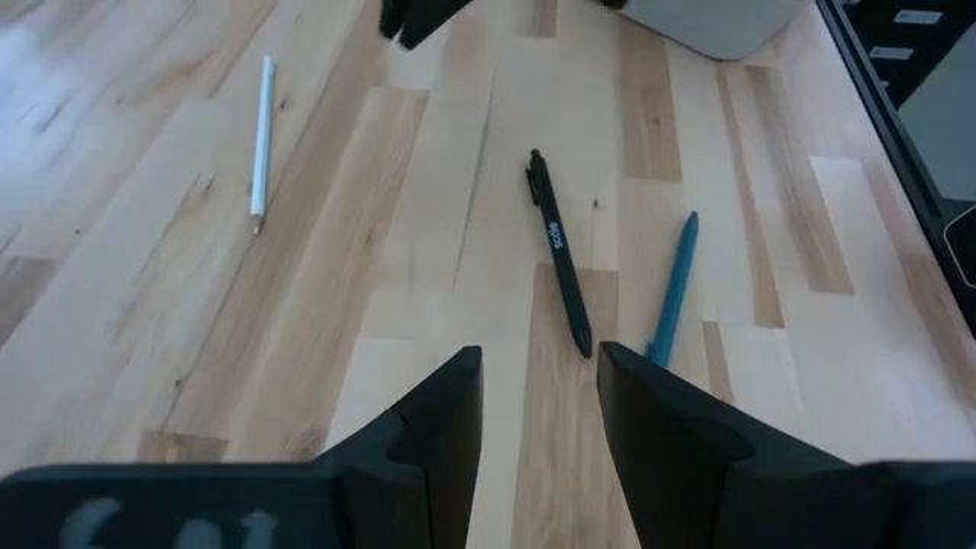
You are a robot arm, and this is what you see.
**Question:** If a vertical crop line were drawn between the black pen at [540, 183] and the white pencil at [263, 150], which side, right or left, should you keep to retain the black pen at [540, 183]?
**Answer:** right

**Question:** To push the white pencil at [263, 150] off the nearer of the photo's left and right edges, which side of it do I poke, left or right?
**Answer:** right

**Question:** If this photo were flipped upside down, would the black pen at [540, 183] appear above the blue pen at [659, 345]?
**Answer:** no

